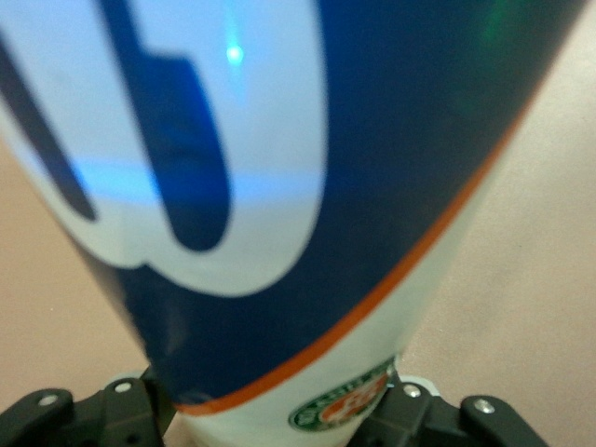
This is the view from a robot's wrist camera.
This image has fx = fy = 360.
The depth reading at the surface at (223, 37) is 4.0 centimeters.
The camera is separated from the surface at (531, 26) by 9.3 centimeters.
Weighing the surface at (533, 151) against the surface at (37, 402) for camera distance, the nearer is the surface at (37, 402).
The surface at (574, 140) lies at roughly 35.3 centimeters from the camera.
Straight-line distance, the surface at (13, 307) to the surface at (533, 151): 42.0 centimeters.
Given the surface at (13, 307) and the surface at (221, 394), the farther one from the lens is the surface at (13, 307).
